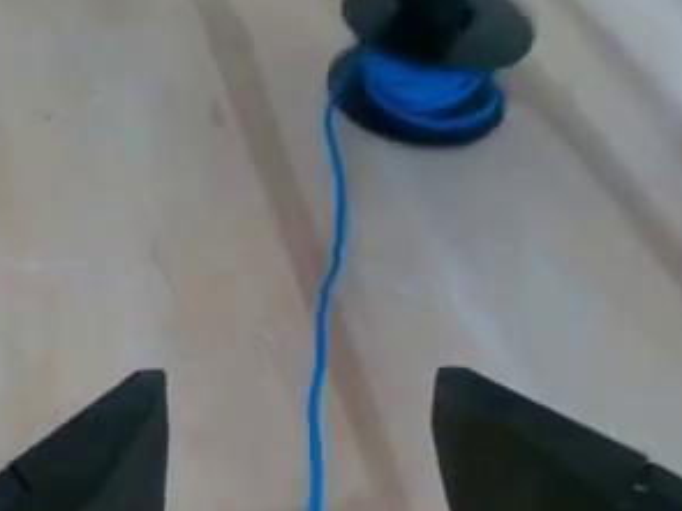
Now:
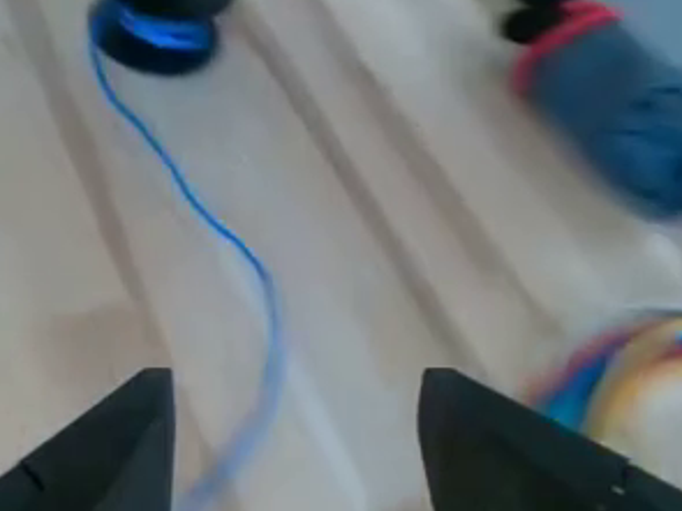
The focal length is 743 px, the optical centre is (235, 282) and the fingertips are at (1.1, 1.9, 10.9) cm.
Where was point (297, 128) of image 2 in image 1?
[611, 216]
